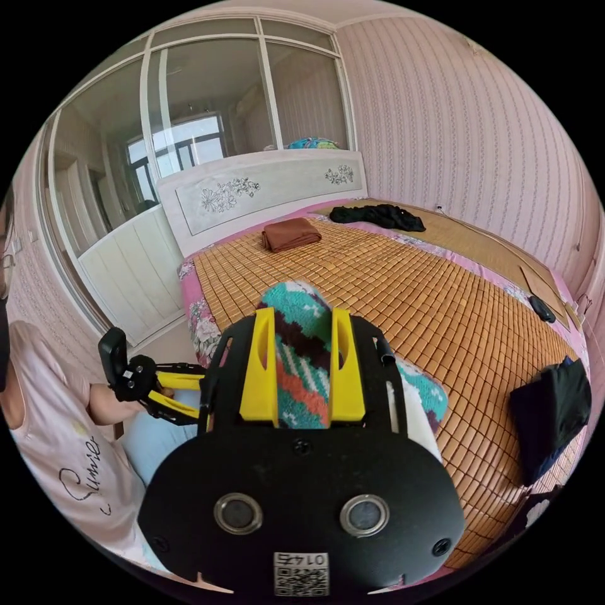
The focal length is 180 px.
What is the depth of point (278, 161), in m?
1.04
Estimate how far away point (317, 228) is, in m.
0.97
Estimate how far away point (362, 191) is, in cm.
160.3
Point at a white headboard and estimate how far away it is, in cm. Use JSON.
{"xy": [205, 205], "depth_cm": 92.4}
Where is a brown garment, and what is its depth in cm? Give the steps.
Position in the image: (290, 234)
Edge pixels: (262, 241), (314, 228)
Apparent size = √((314 - 262)² + (241 - 228)²) = 54 px
Actual size ≈ 25.0 cm
Distance = focal length × actual size / apparent size = 180 × 25.0 / 54 = 83.3 cm
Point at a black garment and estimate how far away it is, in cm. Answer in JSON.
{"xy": [385, 215], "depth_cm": 93.0}
